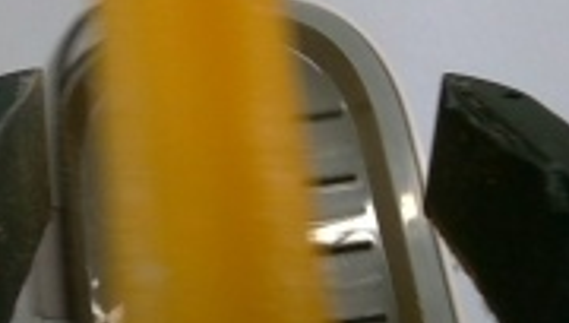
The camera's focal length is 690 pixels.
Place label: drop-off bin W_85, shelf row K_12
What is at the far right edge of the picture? It is a dark, angular gripper finger.
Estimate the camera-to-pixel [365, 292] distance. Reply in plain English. Roughly 0.154 m.
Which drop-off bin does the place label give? Bin W_85
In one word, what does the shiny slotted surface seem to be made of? Metal
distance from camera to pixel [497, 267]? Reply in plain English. Somewhere near 0.094 m.
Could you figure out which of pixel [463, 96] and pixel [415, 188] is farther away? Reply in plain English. Looks like pixel [415, 188].
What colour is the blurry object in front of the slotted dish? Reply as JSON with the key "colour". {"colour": "orange"}
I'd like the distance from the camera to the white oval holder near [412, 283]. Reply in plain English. That's 0.149 m.
